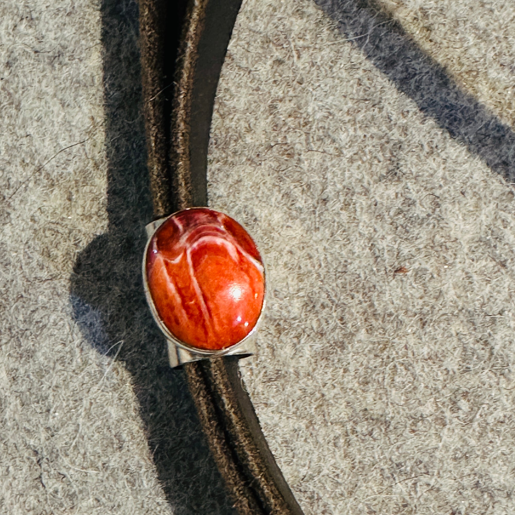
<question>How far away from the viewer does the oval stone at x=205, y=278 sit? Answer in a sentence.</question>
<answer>The estimated depth of the oval stone at x=205, y=278 from the camera is 13.1 cm.</answer>
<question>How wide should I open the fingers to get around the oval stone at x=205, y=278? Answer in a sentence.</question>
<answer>For the oval stone at x=205, y=278, the width is 1.4 cm.</answer>
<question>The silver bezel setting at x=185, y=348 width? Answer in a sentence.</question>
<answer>The span of the silver bezel setting at x=185, y=348 from edge to edge is 1.5 cm.</answer>
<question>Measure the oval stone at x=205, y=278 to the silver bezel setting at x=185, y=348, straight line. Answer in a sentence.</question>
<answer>The actual distance between the oval stone at x=205, y=278 and the silver bezel setting at x=185, y=348 is close to 1.0 cm.</answer>
